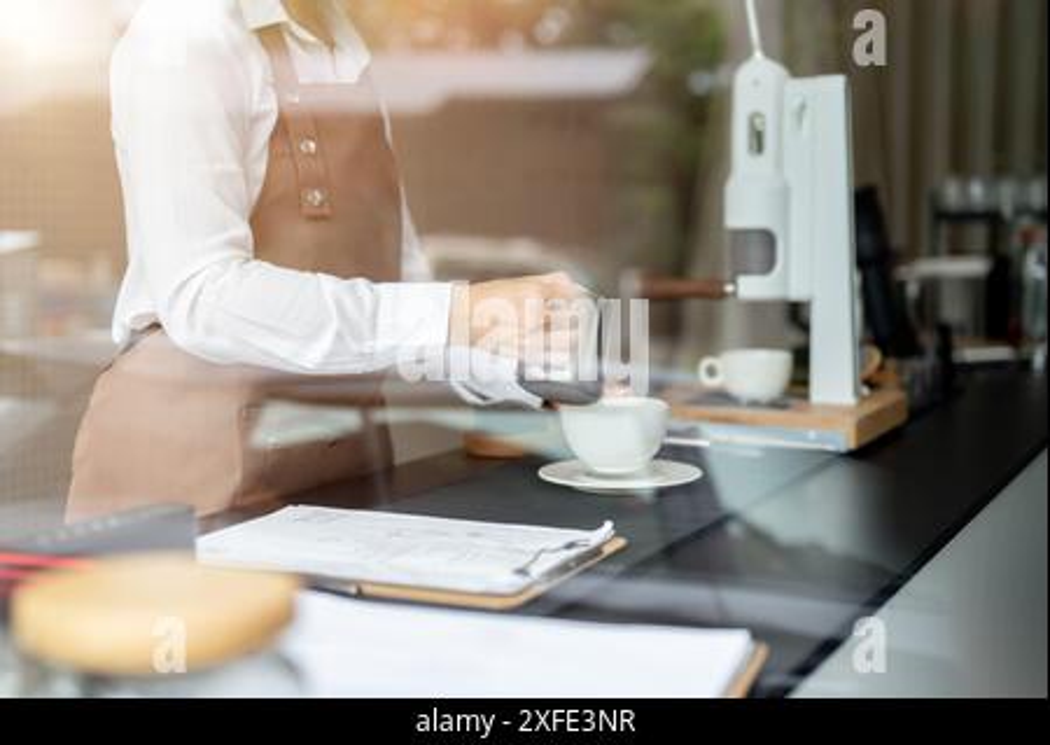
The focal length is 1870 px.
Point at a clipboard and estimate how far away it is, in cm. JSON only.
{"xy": [477, 596], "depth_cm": 111.6}
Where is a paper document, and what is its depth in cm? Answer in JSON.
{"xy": [505, 655], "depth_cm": 104.4}
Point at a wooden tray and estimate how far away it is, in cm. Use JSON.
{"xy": [801, 414], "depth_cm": 174.6}
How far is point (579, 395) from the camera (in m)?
1.443
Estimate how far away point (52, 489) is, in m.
1.213
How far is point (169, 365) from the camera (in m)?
1.312
